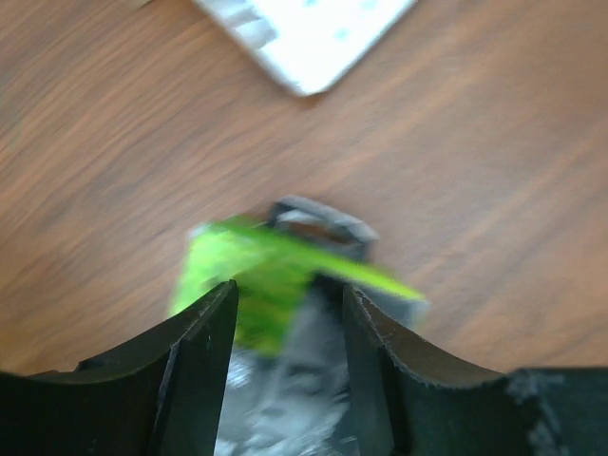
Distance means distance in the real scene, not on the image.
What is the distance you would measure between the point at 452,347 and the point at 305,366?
0.10 meters

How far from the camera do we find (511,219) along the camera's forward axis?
19.8 centimetres

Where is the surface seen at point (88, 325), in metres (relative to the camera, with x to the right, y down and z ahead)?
(-0.126, 0.053, 0.208)

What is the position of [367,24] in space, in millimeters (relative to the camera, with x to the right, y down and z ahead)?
(27, -96, 171)

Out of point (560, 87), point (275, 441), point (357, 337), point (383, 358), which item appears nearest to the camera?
point (383, 358)

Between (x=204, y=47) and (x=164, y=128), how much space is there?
48 mm

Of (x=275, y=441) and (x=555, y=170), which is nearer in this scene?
(x=275, y=441)

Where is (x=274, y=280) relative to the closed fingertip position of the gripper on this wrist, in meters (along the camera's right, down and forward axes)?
(-0.006, -0.004, 0.001)

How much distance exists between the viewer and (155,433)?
0.221 ft

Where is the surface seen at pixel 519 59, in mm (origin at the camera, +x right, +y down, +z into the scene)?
(109, -89, 191)

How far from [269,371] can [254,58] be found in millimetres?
155

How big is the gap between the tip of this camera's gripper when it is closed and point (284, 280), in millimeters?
5

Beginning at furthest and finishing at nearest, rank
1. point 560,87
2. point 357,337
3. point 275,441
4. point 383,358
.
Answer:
point 560,87 > point 275,441 > point 357,337 > point 383,358

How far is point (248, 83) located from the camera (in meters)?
0.19

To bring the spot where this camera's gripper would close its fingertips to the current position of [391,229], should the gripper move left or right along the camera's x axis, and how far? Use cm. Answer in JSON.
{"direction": "right", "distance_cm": 5.2}

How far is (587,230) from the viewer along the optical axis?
19.8 cm

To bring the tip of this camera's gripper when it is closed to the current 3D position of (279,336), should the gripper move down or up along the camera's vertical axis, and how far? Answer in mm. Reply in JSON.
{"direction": "down", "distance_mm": 19}

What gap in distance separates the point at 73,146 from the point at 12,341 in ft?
0.38

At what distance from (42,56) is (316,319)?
199mm

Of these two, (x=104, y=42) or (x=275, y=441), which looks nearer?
(x=275, y=441)

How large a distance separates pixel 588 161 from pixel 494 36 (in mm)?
83

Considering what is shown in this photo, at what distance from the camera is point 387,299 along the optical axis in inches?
5.92

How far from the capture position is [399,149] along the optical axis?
0.20 metres

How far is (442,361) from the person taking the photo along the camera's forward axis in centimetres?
7.5

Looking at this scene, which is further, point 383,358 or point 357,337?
point 357,337

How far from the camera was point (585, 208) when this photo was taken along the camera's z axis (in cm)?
19.7

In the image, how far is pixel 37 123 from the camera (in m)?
0.20
